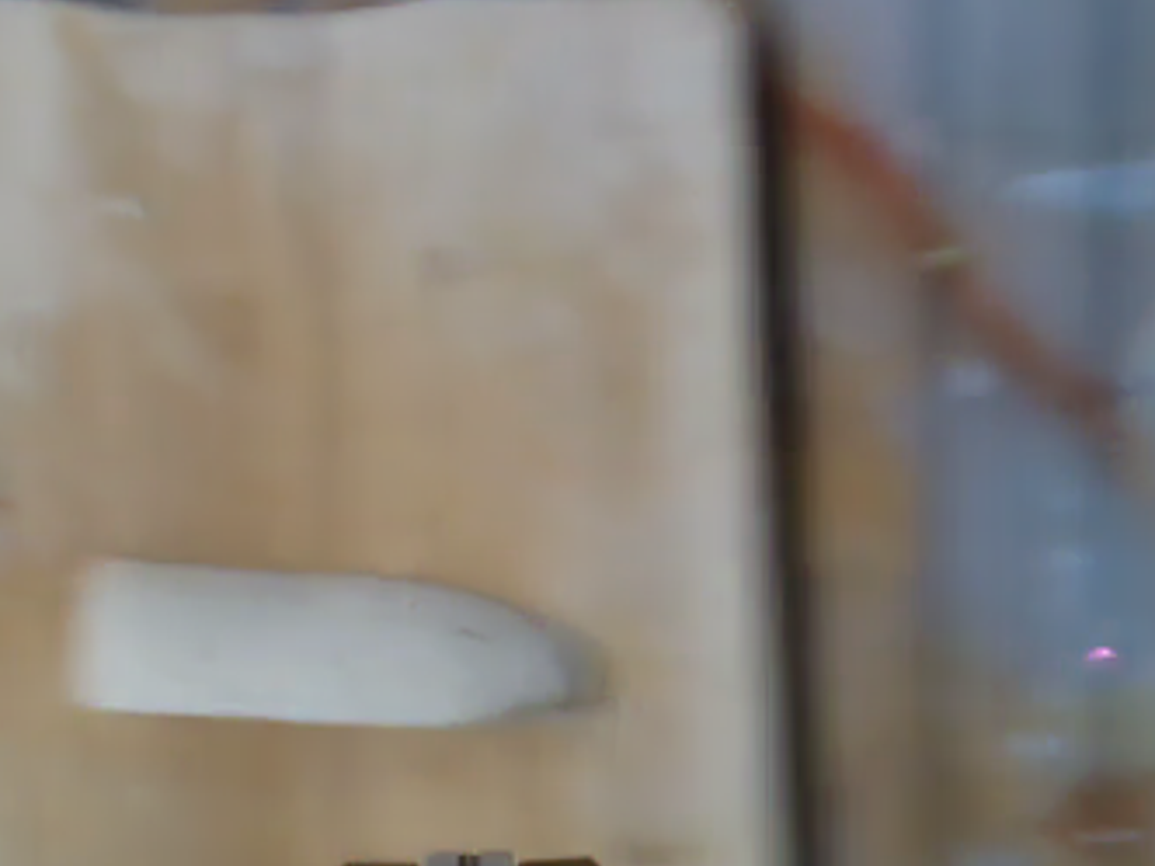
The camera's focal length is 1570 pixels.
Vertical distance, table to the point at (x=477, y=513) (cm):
1.8
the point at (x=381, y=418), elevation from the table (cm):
1.8
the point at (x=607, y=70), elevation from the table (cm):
1.8
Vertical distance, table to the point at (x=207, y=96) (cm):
1.7
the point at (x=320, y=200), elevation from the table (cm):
1.8
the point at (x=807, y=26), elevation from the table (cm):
0.0
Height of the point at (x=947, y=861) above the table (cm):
0.0
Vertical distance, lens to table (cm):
38.7
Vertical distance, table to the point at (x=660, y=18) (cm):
1.8
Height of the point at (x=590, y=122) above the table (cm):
1.8
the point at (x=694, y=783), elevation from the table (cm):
1.8
